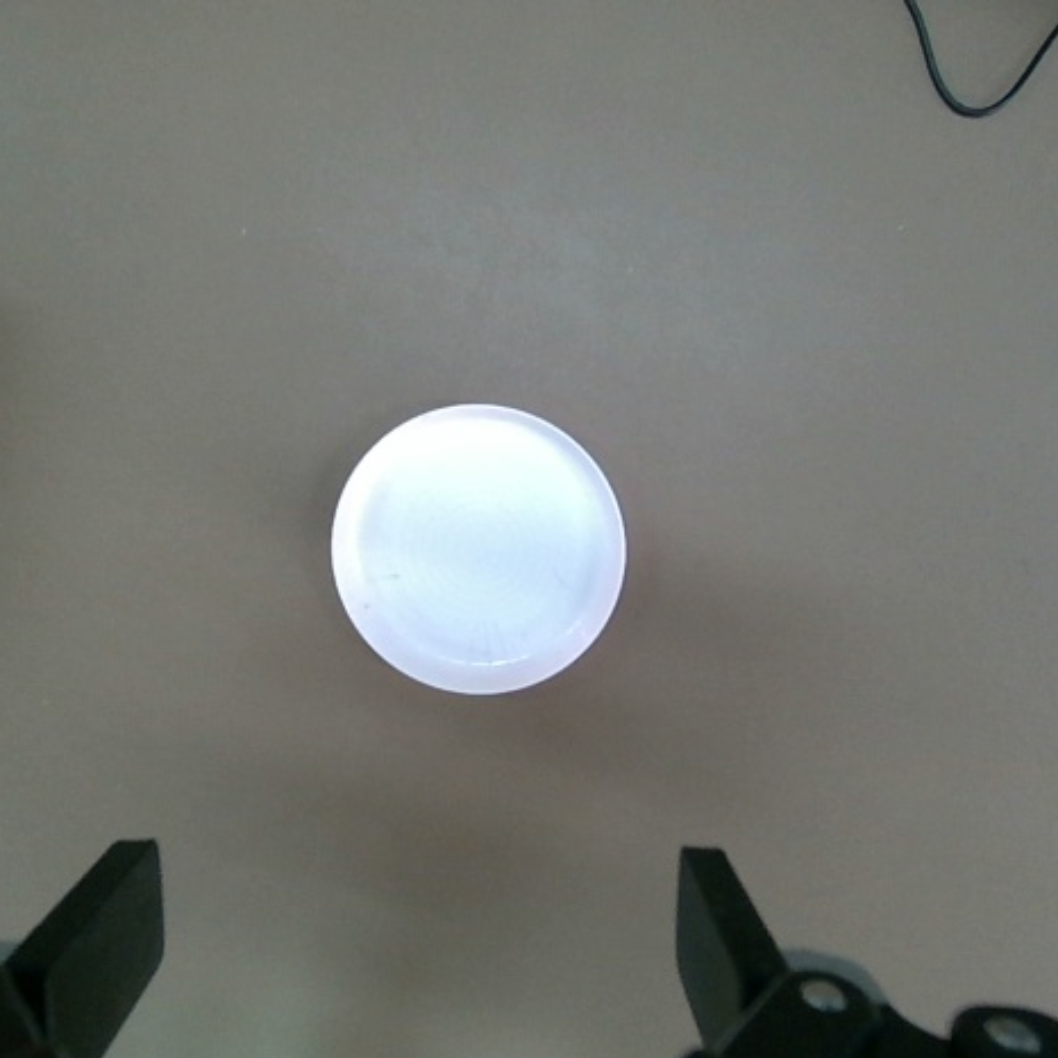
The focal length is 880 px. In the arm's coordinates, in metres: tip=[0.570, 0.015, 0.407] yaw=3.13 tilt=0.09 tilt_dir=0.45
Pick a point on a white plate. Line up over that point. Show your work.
White plate: pixel (477, 546)
Spot straight below the gripper: (514, 544)
Gap right in the image ≈ -0.024 m
Gap up in the image ≈ -0.002 m
Image right, in the arm's axes = (cos(yaw), sin(yaw)) = (cos(3.13), sin(3.13)) = (-1.000, 0.012)
Image up, in the arm's axes = (-sin(yaw), cos(yaw)) = (-0.012, -1.000)
Move = gap right × image right + gap up × image up = -0.024 × (-1.000, 0.012) + (-0.002) × (-0.012, -1.000) = (0.024, 0.002) m
New position = tip + move = (0.570, 0.015) + (0.024, 0.002) = (0.594, 0.017) m
Distance to move = √(0.024² + 0.002²) = 0.024 m
Lined up before moving (within 0.02 m)? 0.024 ≥ 0.02, so no
